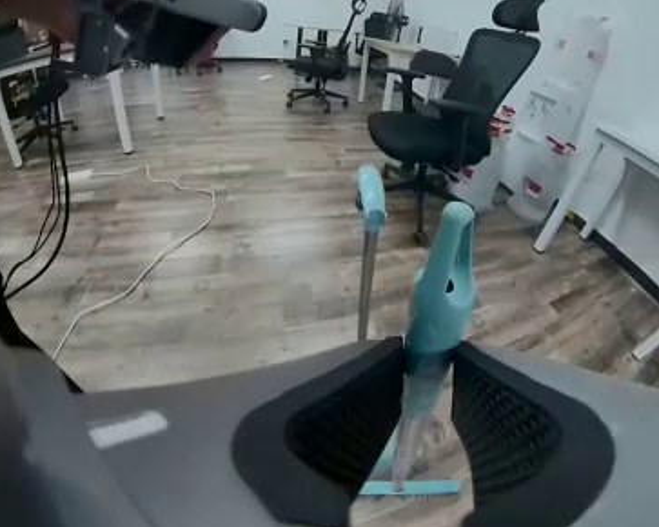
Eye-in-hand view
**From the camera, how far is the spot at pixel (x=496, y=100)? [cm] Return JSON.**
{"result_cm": 90.7}

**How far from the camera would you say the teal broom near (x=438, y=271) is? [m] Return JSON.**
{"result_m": 0.093}

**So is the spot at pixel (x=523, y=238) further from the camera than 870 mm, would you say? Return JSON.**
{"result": true}

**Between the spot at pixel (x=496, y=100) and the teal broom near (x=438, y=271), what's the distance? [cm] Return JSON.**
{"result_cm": 127.4}

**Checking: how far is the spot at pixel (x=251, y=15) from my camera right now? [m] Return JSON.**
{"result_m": 0.158}

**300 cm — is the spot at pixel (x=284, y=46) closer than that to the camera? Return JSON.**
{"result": false}

